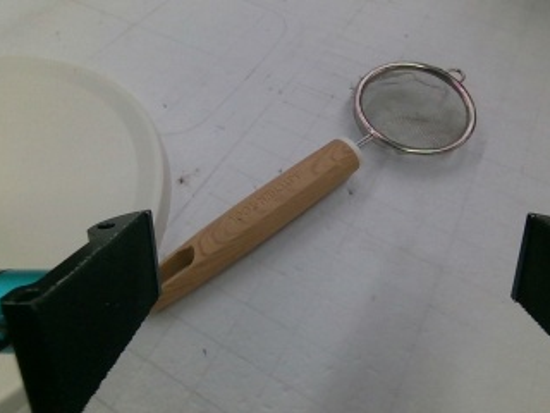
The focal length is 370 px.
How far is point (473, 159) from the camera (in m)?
0.217
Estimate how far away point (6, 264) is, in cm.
15.8
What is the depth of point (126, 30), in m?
0.269
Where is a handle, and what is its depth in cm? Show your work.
Location: (251, 221)
Edges: (237, 203), (263, 240)
Span in pixels = √((263 - 237)² + (240 - 203)²) = 45 px
True span ≈ 2.1 cm
Distance from the camera = focal length × true span / span in pixels = 370 × 2.1 / 45 = 17.3 cm
